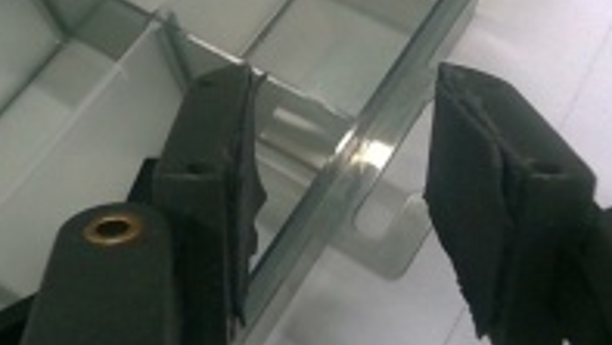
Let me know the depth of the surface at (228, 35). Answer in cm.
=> About 16.7 centimeters from the camera.
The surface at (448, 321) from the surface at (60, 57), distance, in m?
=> Around 0.123 meters.
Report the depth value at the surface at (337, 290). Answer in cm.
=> Looks like 15.5 centimeters.
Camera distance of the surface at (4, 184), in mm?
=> The depth is 171 millimeters.
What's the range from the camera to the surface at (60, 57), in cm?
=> The depth is 18.4 centimeters.
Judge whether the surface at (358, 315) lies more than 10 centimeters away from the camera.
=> yes
